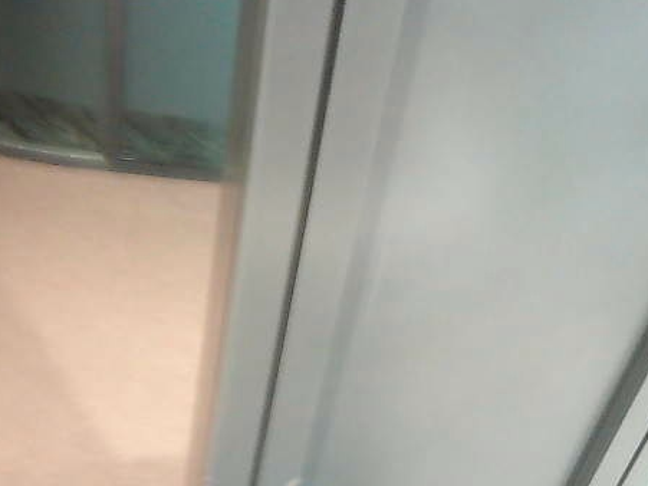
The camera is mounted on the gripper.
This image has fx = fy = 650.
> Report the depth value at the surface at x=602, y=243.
0.35 meters
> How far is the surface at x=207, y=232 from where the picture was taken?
2.61 meters
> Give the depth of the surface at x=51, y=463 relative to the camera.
1.45 meters
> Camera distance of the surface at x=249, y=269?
0.30 meters
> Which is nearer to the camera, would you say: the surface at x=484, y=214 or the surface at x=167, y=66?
the surface at x=484, y=214
